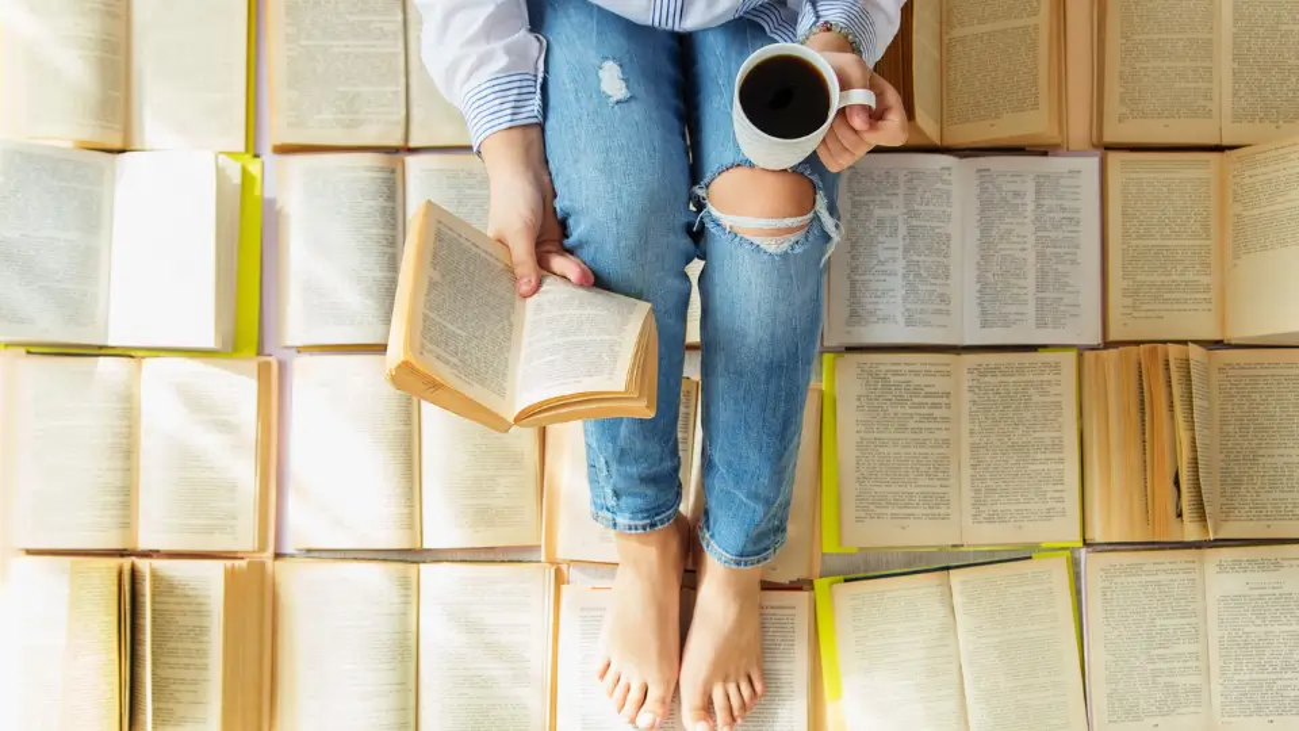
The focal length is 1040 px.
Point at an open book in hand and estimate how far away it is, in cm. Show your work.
Position in the image: (513, 336)
Endpoints: (397, 290), (656, 393)
Span in the image = √((656 − 397)² + (393 − 290)²) = 279 px
Actual span ≈ 21.6 cm
Distance from the camera = focal length × actual span / span in the image = 1040 × 21.6 / 279 = 80.5 cm
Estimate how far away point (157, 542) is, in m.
1.176
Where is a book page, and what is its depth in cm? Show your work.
Position in the image: (466, 312)
Endpoints: (441, 209), (493, 412)
Span in the image = √((493 − 441)² + (412 − 209)²) = 210 px
Actual span ≈ 16.2 cm
Distance from the camera = focal length × actual span / span in the image = 1040 × 16.2 / 210 = 80.2 cm
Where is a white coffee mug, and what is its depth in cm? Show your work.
Position in the image: (800, 145)
Endpoints: (746, 156), (832, 68)
Span in the image = √((832 − 746)² + (156 − 68)²) = 123 px
Actual span ≈ 8.8 cm
Distance from the camera = focal length × actual span / span in the image = 1040 × 8.8 / 123 = 74.4 cm
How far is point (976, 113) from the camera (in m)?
1.162
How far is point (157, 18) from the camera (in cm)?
118.2
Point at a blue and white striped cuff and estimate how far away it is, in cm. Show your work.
Position in the image: (502, 104)
Endpoints: (466, 122), (540, 85)
Span in the image = √((540 − 466)² + (122 − 85)²) = 83 px
Actual span ≈ 6.8 cm
Distance from the camera = focal length × actual span / span in the image = 1040 × 6.8 / 83 = 85.2 cm
